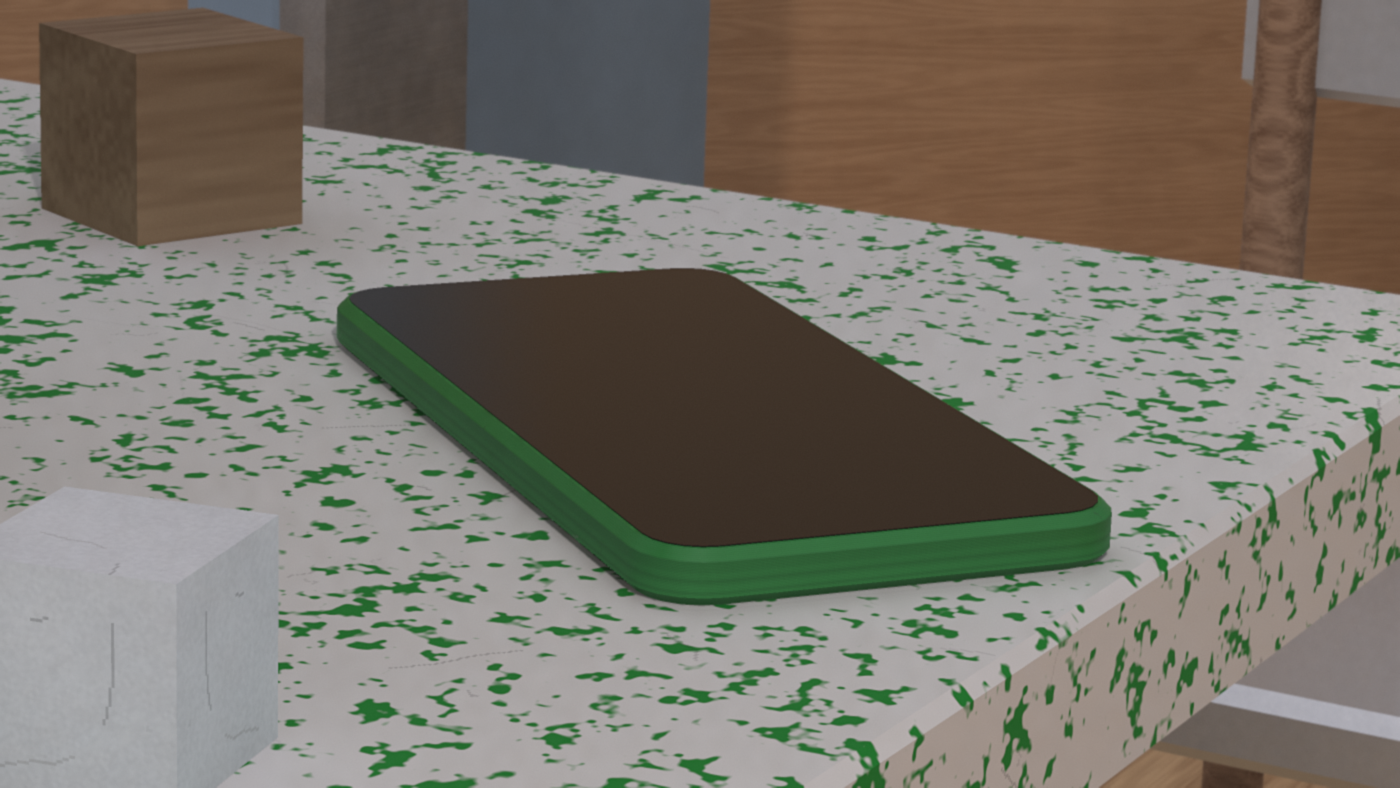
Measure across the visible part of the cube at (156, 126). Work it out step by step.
True size ≈ 5.0 cm
Endpoints: (40, 128), (302, 125)
Size in pixels = √((302 − 40)² + (128 − 125)²) = 262 px
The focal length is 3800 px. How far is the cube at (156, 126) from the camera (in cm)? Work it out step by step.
Depth = focal length × true size ÷ size in pixels = 3800 × 5.0 ÷ 262 = 72.5 cm
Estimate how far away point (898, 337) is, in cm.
64.7
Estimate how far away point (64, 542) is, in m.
0.435
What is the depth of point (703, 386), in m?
0.582
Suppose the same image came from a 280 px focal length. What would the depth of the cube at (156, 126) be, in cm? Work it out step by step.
Depth = focal length × true size ÷ size in pixels = 280 × 5.0 ÷ 262 = 5.3 cm
